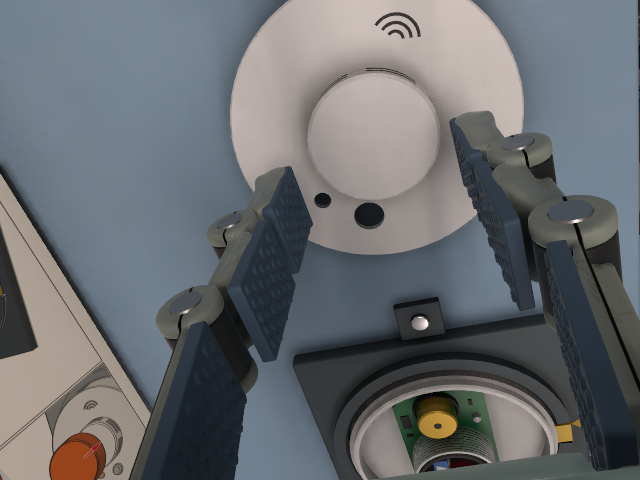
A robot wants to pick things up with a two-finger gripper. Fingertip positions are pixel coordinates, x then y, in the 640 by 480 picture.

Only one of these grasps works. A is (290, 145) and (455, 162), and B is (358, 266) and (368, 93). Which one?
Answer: A

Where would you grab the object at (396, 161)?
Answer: [[285, 136], [467, 129]]

